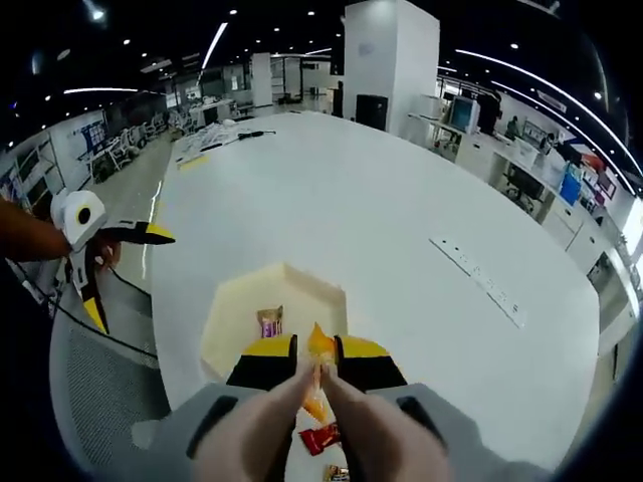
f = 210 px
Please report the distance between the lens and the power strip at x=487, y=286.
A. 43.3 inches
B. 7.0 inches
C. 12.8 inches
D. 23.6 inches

C

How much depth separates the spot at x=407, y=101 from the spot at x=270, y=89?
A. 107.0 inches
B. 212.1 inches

A

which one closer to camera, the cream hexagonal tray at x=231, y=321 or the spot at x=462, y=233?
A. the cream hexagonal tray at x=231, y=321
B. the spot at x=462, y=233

A

